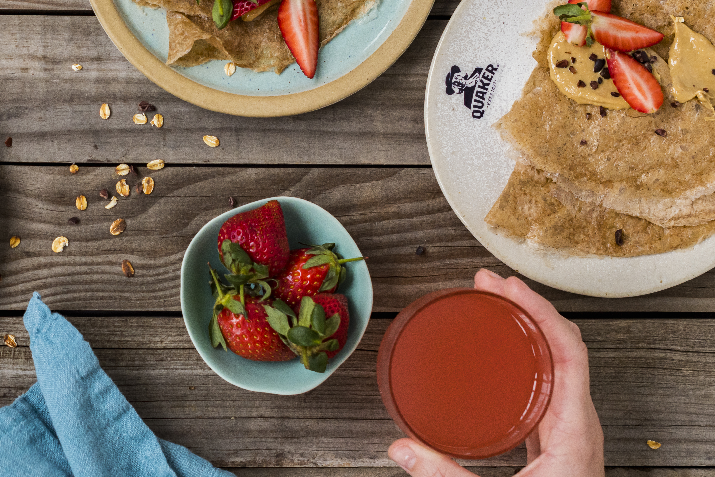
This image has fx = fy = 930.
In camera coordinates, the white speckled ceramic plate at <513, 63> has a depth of 54.3 cm.
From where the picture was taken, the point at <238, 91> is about 53.4 cm away.
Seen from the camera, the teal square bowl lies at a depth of 53.4 cm.
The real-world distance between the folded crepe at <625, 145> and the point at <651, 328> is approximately 11.7 cm.
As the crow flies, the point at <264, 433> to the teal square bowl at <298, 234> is 12.6 cm.
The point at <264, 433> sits 55.8 cm from the camera.
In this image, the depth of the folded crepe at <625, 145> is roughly 54.7 cm.
